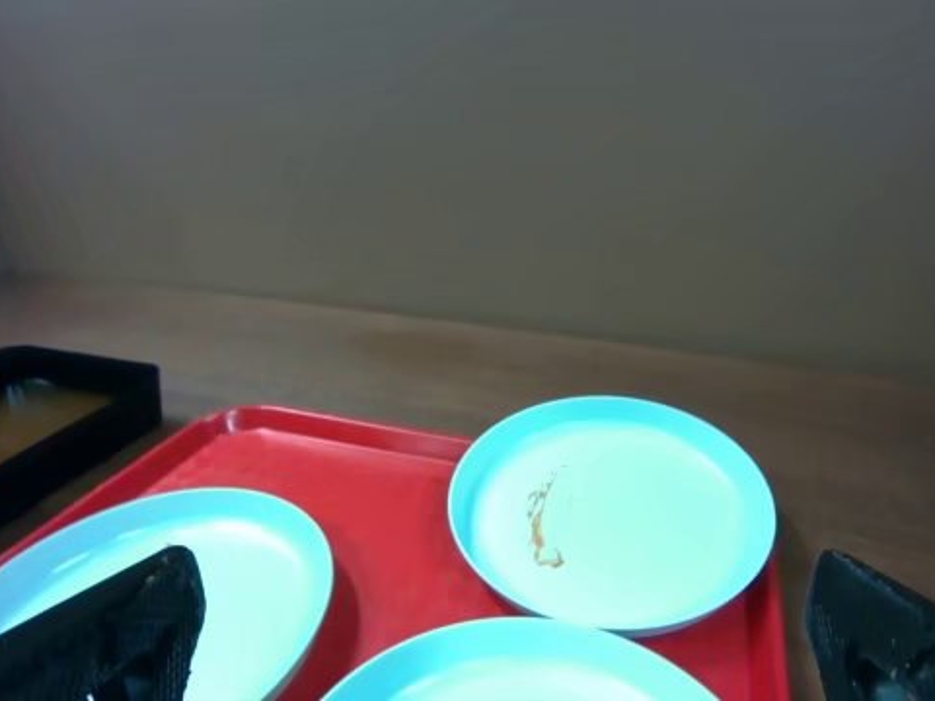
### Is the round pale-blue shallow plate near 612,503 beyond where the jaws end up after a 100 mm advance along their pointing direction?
Yes.

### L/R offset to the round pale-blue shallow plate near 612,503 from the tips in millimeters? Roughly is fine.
right by 66

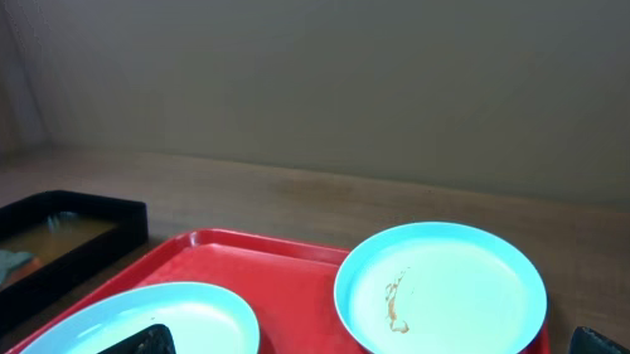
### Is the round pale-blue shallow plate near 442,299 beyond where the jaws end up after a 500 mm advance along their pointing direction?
No.

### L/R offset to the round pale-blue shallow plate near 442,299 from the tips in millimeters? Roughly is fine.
right by 67

